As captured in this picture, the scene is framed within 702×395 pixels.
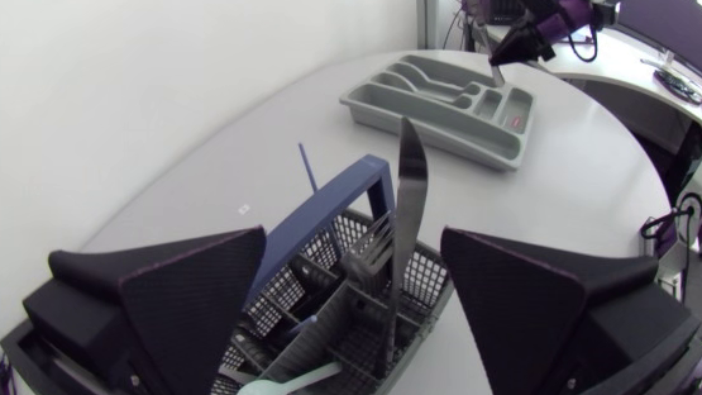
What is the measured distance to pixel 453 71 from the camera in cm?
61.9

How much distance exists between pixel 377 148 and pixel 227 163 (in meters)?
0.301

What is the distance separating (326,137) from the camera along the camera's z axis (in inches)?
21.74

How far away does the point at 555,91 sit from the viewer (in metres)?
0.588

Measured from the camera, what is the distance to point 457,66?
60.4 cm

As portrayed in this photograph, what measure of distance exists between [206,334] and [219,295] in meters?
0.012

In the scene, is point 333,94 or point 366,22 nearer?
point 333,94

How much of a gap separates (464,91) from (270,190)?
0.460 meters

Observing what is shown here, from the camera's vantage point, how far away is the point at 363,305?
24.1cm

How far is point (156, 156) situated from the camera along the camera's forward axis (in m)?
0.531

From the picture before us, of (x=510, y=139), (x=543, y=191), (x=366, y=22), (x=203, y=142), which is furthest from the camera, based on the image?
(x=366, y=22)

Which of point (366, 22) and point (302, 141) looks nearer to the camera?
point (302, 141)

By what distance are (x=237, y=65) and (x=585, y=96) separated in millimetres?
938

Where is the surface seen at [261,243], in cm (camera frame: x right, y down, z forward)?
(-3.3, 1.7, 10.0)

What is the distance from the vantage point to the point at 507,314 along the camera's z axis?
0.208 feet

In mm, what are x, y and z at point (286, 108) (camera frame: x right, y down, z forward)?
(-157, -213, 656)

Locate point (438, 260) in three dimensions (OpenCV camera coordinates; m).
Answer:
(0.075, 0.055, 0.236)

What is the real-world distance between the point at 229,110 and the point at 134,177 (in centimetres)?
28.9

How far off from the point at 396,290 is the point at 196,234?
0.368m

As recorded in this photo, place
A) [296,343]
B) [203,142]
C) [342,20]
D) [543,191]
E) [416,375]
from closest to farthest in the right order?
[296,343], [416,375], [543,191], [203,142], [342,20]

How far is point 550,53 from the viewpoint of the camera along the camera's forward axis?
0.995ft

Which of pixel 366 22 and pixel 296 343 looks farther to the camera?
pixel 366 22

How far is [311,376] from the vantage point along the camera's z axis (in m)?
0.204
